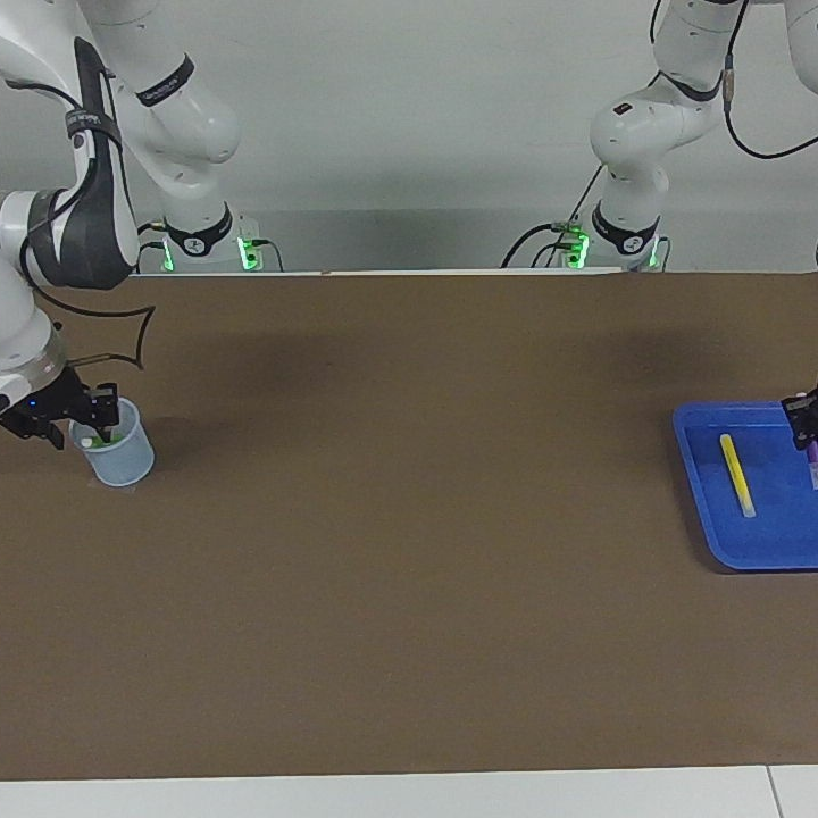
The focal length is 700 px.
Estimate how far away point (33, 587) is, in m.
0.903
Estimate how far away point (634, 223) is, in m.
1.282
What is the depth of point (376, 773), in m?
0.780
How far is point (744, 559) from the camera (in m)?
0.919
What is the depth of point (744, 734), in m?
0.807
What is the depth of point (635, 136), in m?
1.101
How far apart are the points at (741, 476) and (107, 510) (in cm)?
89.8
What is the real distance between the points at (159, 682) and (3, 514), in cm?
34.0
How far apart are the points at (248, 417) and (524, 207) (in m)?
1.177
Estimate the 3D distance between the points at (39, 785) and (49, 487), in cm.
38.8
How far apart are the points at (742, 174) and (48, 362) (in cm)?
177.6
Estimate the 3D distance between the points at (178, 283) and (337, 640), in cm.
69.5
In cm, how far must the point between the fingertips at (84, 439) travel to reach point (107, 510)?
11.6
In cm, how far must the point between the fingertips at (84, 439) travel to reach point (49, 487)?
13.6
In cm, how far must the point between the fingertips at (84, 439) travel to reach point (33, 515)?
15.3
